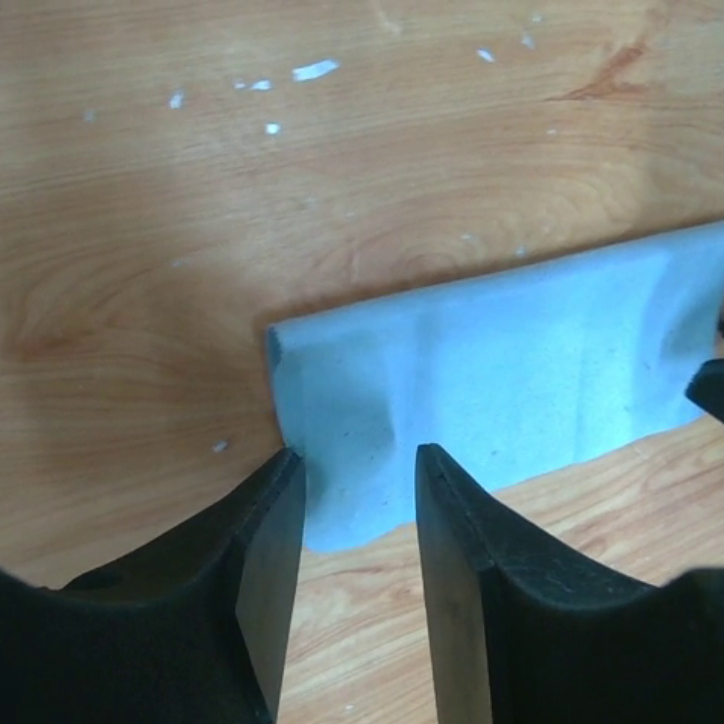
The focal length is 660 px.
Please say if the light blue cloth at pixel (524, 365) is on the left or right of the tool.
To grasp the light blue cloth at pixel (524, 365), the jaws have to slide right.
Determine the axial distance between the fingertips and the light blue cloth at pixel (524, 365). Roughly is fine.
The fingertips would draw level with the light blue cloth at pixel (524, 365) after a forward move of 3 centimetres.
